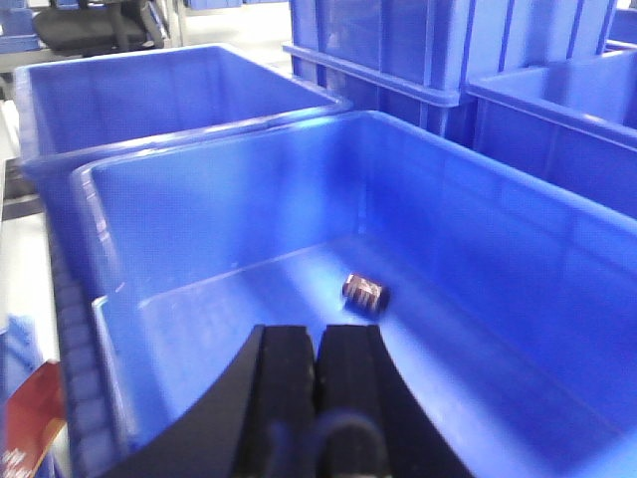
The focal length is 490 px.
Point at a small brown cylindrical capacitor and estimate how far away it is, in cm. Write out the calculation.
Location: (364, 294)
Opposite edges: (344, 283), (387, 304)
Apparent size = √((387 − 344)² + (304 − 283)²) = 48 px
True size ≈ 4.8 cm
Depth = focal length × true size ÷ apparent size = 490 × 4.8 ÷ 48 = 49.0 cm
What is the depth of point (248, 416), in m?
0.084
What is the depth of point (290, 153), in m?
0.528
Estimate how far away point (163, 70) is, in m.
0.883
